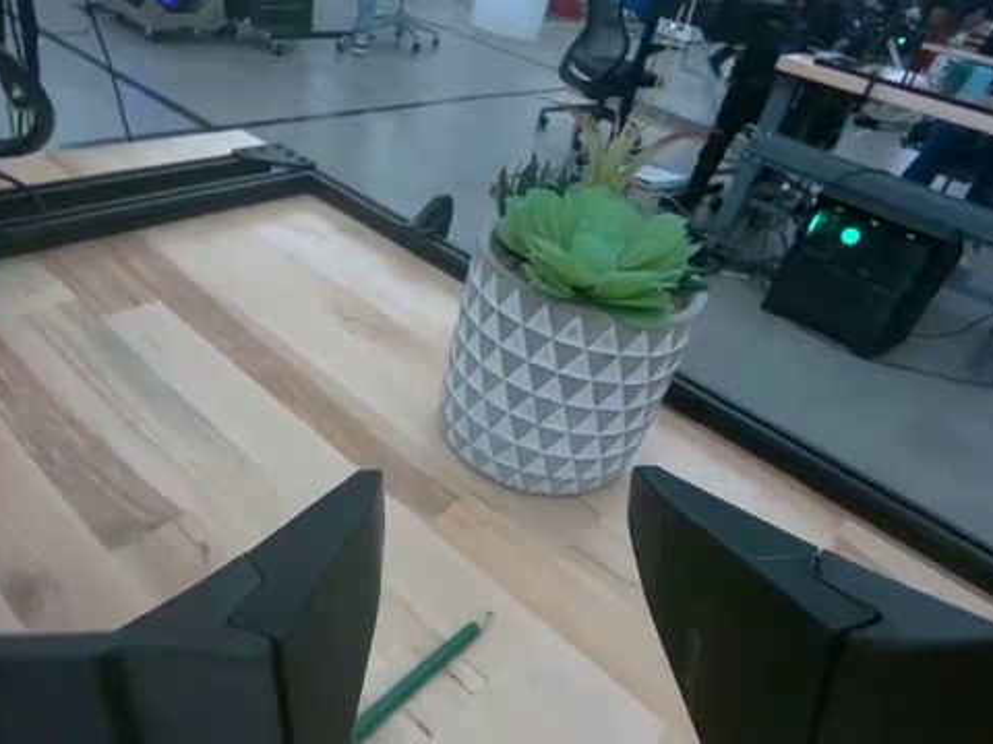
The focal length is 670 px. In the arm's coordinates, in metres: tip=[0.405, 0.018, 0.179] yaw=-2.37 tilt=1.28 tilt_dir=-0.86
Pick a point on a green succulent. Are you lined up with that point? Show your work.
Green succulent: at (596, 253)
Going straight down, the gripper lands: below the image
Error right in the image ≈ 0.075 m
Error up in the image ≈ 0.222 m
Image right, in the arm's axes = (cos(yaw), sin(yaw)) = (cos(-2.37), sin(-2.37)) = (-0.717, -0.697)
Image up, in the arm's axes = (-sin(yaw), cos(yaw)) = (0.697, -0.717)
Move = error right × image right + error up × image up = 0.075 × (-0.717, -0.697) + 0.222 × (0.697, -0.717) = (0.101, -0.211) m
New position = tip + move = (0.405, 0.018) + (0.101, -0.211) = (0.506, -0.193) m
Length of the move = √(0.101² + (-0.211)²) = 0.234 m
Lined up (within 0.02 m)? 0.234 ≥ 0.02, so no
